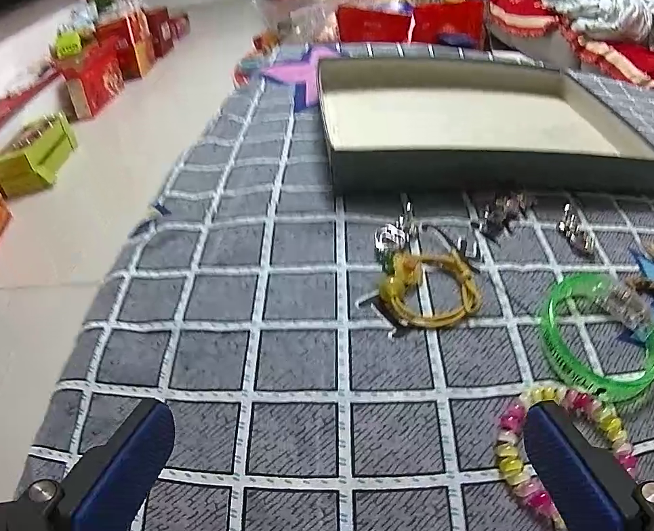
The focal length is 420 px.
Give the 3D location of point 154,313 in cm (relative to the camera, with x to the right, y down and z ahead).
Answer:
(-9.4, 2.6, 21.4)

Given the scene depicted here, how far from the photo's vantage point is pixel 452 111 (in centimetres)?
36.7

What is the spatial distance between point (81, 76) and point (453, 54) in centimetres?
196.8

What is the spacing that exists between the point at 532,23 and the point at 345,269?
6.873 feet

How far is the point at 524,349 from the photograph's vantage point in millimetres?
186

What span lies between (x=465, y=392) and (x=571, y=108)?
0.389 m

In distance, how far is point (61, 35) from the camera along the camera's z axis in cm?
194.8

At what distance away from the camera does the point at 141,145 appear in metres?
1.556

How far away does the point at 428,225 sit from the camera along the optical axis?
0.831 ft

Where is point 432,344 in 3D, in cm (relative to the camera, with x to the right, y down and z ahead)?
(5.0, 3.7, 19.2)

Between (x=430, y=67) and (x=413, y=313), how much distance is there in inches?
12.15

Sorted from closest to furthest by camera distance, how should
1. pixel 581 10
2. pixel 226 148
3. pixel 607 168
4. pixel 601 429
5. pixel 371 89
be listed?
pixel 601 429
pixel 607 168
pixel 226 148
pixel 371 89
pixel 581 10

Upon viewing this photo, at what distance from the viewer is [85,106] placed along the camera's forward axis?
5.902 feet

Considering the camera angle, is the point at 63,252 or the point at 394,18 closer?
the point at 394,18

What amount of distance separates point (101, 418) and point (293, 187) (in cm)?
19.1

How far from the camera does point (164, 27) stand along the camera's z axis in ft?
8.012

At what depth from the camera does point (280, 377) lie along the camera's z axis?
0.184m

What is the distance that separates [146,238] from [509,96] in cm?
38.4

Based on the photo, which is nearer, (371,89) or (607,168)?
(607,168)

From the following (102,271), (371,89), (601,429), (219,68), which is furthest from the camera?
(219,68)

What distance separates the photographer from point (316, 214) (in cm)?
26.3

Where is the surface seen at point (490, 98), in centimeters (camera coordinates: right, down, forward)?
(17.0, -17.8, 39.2)
